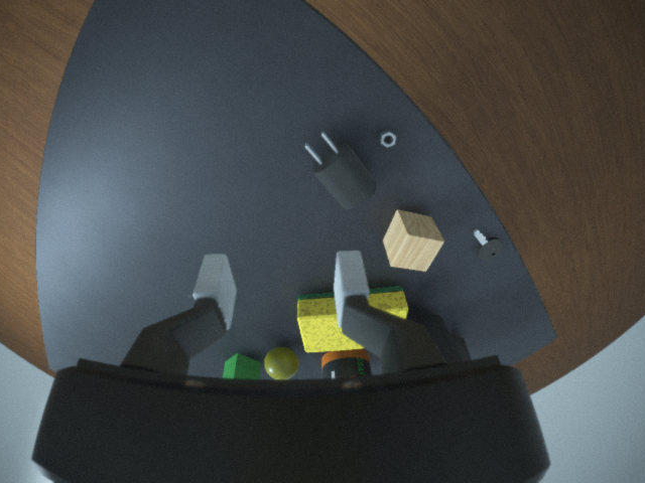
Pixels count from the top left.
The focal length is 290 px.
The segment joining the plug near (343, 174) and the nut near (390, 142) has a length of 4 cm.
The depth of the nut near (390, 142) is 19 cm.
Along the camera's viewing axis, the spot at (414, 245) is 21 cm out.
The segment joining the key near (488, 247) and the sponge near (325, 317) has a length of 17 cm.
